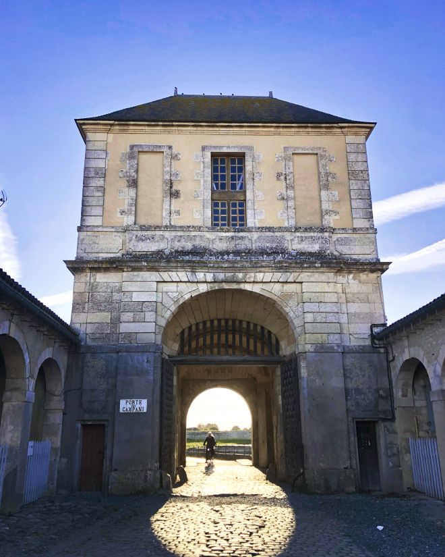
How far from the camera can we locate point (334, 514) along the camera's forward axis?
7.64 m

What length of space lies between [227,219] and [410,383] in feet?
17.9

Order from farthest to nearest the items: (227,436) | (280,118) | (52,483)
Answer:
1. (227,436)
2. (280,118)
3. (52,483)

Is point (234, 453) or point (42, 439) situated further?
point (234, 453)

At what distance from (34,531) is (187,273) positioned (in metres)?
5.77

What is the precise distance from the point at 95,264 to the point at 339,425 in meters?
6.28

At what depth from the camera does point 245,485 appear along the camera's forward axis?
11648mm

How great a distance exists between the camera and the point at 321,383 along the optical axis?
10.2 metres

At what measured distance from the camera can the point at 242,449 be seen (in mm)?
22797

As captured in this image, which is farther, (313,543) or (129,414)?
(129,414)

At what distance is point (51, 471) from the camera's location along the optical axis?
9.62 metres

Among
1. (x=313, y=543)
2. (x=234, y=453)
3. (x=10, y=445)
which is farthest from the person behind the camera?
(x=234, y=453)

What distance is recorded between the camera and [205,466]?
57.6ft

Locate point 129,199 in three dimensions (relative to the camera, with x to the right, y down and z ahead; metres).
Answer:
(-2.22, -1.87, 11.35)

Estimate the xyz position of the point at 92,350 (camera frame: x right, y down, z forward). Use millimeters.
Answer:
(-2787, 1535, 10273)

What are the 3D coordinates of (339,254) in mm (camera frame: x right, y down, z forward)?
(2722, -565, 11133)

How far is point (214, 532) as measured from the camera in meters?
6.44

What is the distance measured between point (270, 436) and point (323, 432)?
506cm

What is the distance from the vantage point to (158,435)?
387 inches

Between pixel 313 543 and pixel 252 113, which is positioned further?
pixel 252 113

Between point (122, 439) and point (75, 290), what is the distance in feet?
11.0

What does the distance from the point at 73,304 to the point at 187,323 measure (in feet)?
9.50

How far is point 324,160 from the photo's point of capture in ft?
39.2
